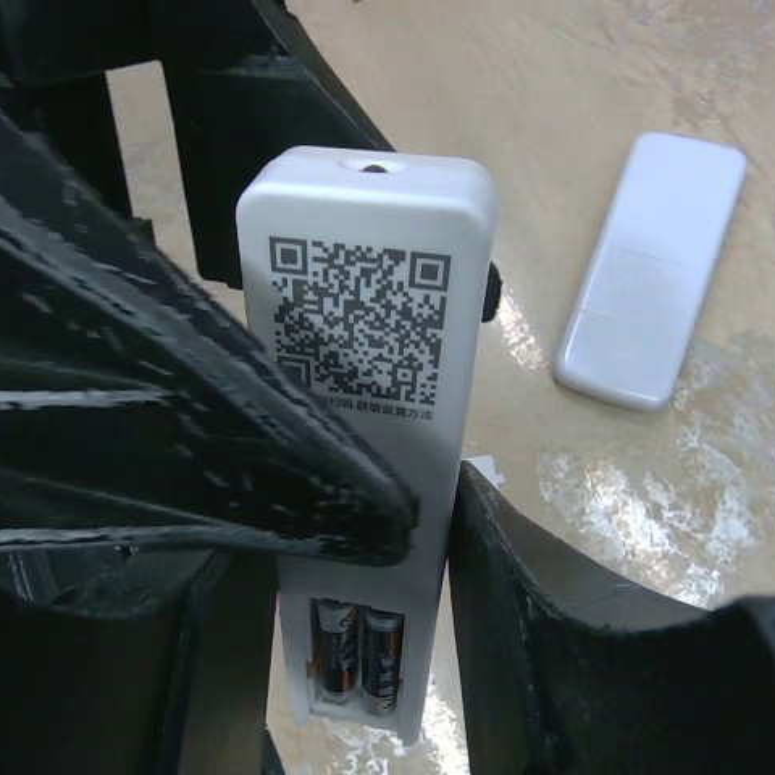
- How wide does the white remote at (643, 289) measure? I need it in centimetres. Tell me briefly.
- Maybe 5.2 cm.
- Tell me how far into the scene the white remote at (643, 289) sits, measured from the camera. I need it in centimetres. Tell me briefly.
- It's roughly 29.4 cm from the lens.
